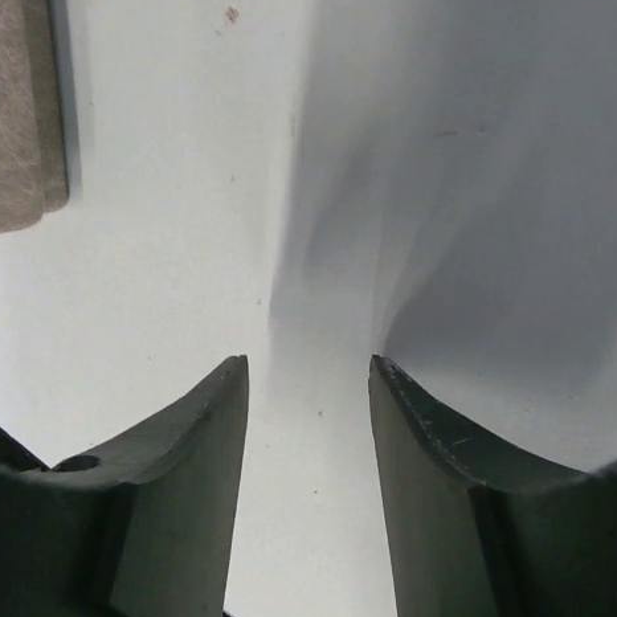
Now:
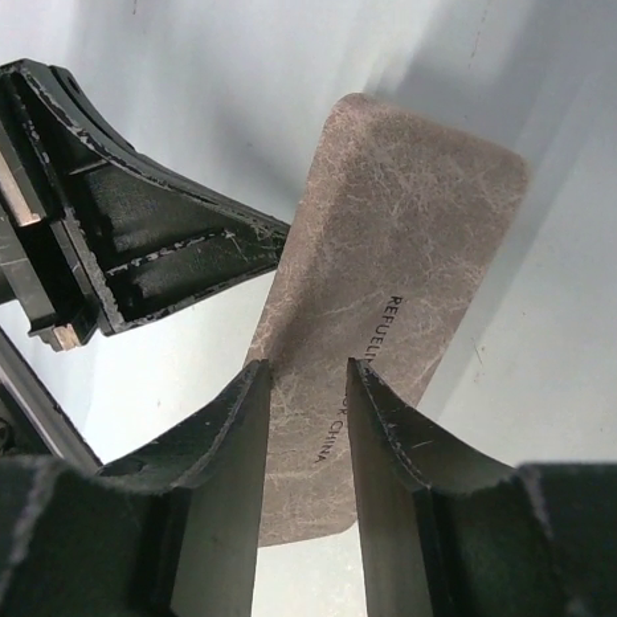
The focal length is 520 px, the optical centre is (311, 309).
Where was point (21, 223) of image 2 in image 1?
out of view
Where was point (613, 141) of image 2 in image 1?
out of view
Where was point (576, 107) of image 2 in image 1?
out of view
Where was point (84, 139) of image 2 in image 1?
out of view
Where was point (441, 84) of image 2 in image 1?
out of view
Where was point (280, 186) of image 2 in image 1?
out of view
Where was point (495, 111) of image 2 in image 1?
out of view
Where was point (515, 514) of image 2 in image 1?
on the gripper
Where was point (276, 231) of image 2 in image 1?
out of view
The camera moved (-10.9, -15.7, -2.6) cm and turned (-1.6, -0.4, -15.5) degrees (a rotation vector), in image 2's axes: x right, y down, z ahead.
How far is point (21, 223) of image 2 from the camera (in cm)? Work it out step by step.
Match in image 1: out of view, so can't triangulate
Depth ≈ 17.8 cm
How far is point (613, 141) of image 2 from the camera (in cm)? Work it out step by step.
Match in image 1: out of view, so can't triangulate
Depth ≈ 16.5 cm
